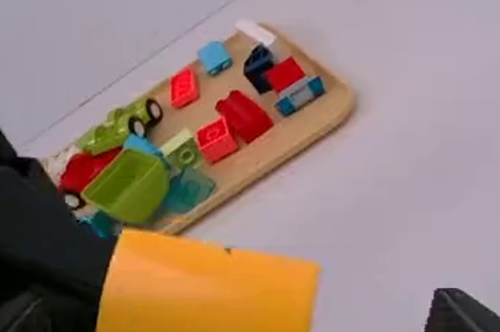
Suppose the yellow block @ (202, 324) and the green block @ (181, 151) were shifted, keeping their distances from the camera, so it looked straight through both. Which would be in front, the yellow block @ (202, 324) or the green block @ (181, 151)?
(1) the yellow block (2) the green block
1
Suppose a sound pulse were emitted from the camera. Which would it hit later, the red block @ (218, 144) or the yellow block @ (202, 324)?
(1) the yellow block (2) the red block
2
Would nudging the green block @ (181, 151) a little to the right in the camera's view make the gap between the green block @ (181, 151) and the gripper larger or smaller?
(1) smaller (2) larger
1
